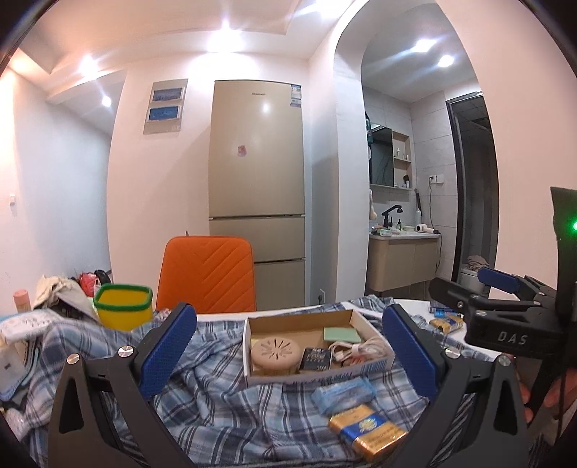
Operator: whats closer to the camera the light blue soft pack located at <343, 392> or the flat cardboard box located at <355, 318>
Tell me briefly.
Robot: The light blue soft pack, I think.
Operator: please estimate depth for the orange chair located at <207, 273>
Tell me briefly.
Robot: 718 mm.
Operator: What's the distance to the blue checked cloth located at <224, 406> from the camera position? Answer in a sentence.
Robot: It's roughly 224 mm from the lens.
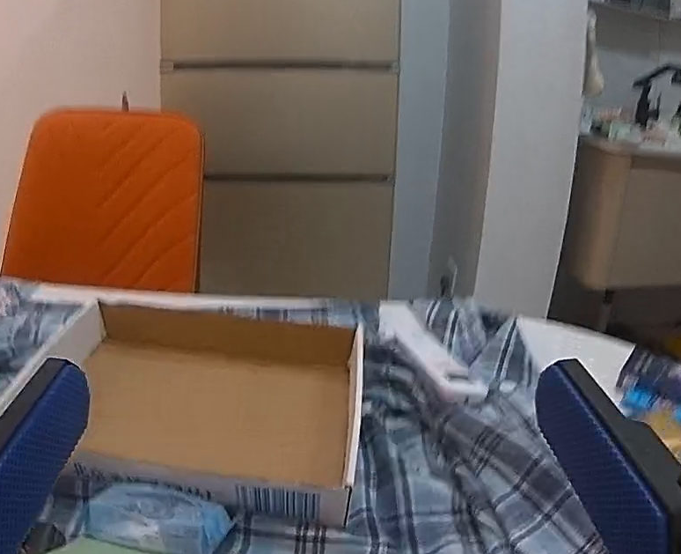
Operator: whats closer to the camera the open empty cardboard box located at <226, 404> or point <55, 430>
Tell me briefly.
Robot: Point <55, 430>, I think.
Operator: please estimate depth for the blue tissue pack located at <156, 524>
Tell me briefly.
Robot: 261 mm.
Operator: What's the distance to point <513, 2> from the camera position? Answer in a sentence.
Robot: It's roughly 1116 mm from the lens.
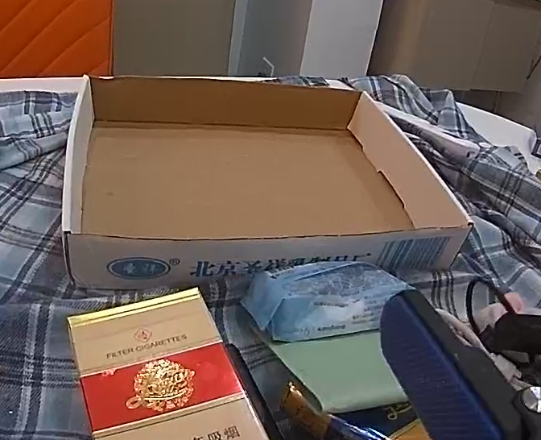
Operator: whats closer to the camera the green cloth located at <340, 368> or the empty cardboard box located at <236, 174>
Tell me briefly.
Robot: The green cloth, I think.
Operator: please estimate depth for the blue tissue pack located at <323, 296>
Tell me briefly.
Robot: 237 mm.
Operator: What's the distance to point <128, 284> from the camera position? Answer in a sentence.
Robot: It's roughly 247 mm from the lens.
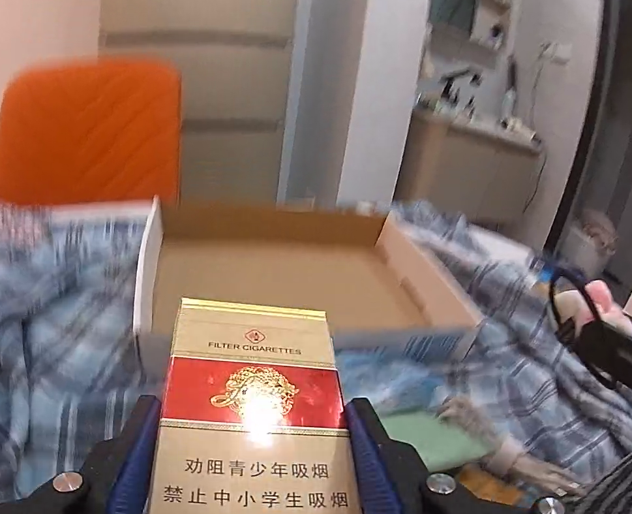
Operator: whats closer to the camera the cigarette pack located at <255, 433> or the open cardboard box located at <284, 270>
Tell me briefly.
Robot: The cigarette pack, I think.
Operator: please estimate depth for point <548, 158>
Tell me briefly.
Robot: 1808 mm.
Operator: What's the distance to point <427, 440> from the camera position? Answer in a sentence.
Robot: It's roughly 178 mm from the lens.
